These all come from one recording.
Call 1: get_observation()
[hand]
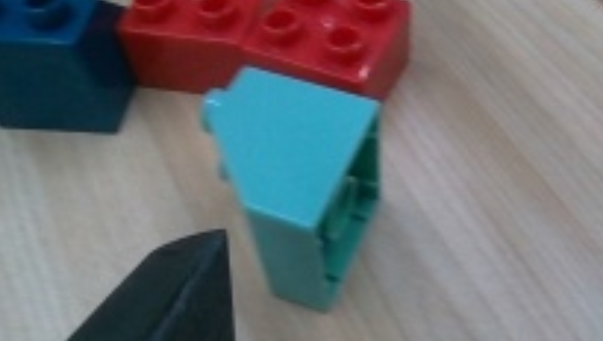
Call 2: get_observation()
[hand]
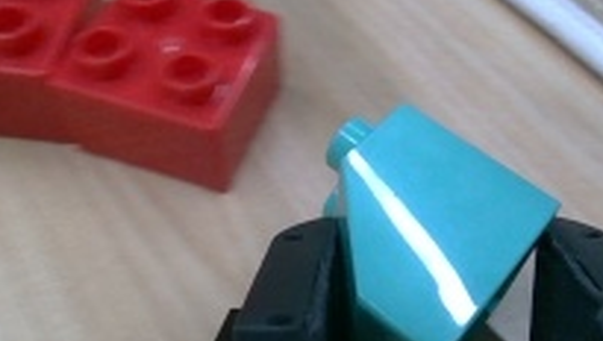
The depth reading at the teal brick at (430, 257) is 7.9 centimetres.
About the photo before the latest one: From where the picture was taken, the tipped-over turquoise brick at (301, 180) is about 11.4 centimetres away.
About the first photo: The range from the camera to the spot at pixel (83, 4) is 15.4 centimetres.
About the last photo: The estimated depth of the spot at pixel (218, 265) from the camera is 11.7 centimetres.
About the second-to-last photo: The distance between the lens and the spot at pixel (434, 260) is 13.5 centimetres.
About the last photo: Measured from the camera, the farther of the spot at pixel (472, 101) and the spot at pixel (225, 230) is the spot at pixel (472, 101).
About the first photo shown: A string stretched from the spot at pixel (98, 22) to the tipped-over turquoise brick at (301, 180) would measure 7.1 centimetres.
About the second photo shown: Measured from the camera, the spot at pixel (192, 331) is 11.0 centimetres away.
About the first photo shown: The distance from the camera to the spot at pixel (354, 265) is 13.7 centimetres.
